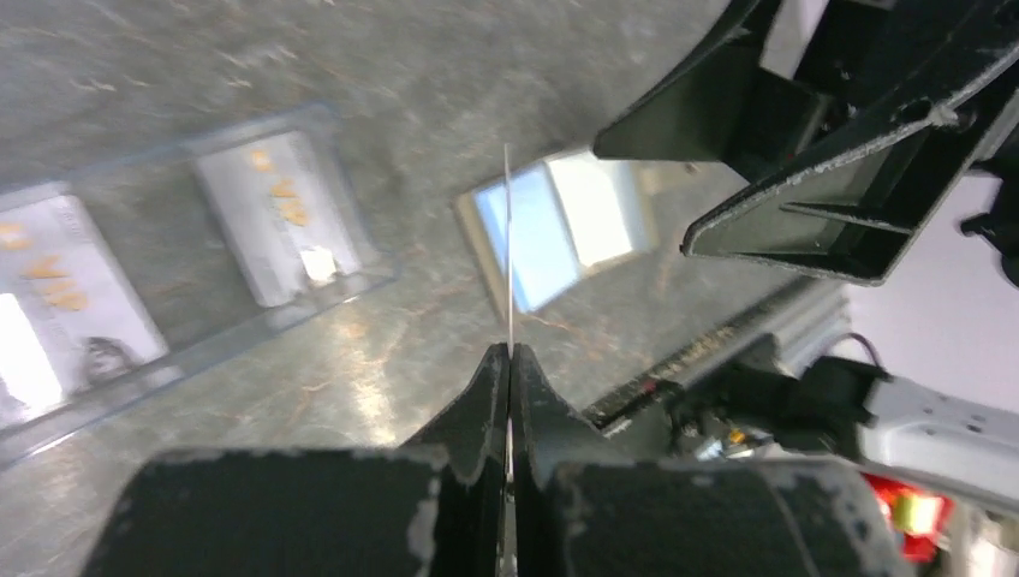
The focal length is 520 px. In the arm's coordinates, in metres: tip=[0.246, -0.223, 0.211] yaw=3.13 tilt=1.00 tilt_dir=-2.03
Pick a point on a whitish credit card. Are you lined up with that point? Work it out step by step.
Whitish credit card: pixel (267, 185)
Where the gripper would land, going straight down: (328, 315)
Offset right in the picture ≈ -0.035 m
Offset up in the picture ≈ 0.074 m
Picture right, in the arm's axes = (cos(yaw), sin(yaw)) = (cos(3.13), sin(3.13)) = (-1.000, 0.012)
Picture up, in the arm's axes = (-sin(yaw), cos(yaw)) = (-0.012, -1.000)
Move = offset right × picture right + offset up × picture up = -0.035 × (-1.000, 0.012) + 0.074 × (-0.012, -1.000) = (0.034, -0.074) m
Goal = tip + move = (0.246, -0.223) + (0.034, -0.074) = (0.280, -0.297) m
Distance to move = √(0.034² + (-0.074)²) = 0.081 m
Lined up (within 0.02 m)? 0.081 ≥ 0.02, so no
